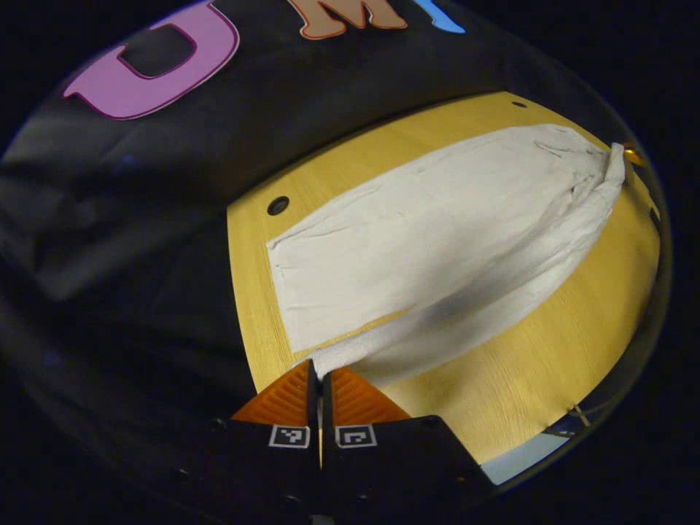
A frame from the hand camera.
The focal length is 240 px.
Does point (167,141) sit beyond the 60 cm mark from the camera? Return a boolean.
false
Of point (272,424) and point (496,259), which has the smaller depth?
point (272,424)
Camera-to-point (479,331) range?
21 cm
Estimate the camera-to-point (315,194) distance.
40 cm
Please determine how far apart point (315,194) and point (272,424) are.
40 cm
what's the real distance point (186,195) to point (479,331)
54 cm
